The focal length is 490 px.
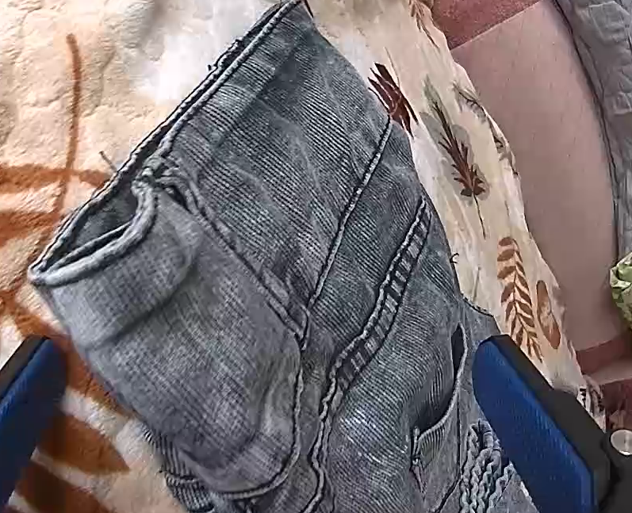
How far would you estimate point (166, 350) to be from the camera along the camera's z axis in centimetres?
9.3

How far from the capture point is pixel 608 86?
607mm

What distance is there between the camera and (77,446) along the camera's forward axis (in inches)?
4.31

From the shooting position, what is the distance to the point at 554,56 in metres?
0.612

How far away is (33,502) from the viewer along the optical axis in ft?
0.320

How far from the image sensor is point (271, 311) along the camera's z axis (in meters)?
0.126

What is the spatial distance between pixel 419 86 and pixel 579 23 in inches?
15.07

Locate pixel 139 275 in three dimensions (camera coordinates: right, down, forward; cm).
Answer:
(-3.3, 0.4, 8.8)

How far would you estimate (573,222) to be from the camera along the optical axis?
0.723 meters

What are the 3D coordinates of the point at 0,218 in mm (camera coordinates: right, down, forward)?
(-79, -8, 104)

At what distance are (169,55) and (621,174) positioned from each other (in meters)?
0.752

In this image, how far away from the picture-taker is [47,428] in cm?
10.5

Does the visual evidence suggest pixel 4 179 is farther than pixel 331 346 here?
No

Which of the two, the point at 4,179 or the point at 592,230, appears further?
the point at 592,230

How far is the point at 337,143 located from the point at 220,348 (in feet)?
0.344

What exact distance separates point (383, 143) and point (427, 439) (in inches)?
4.83

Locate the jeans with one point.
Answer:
(308,369)

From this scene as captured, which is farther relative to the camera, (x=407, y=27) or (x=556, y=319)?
(x=556, y=319)
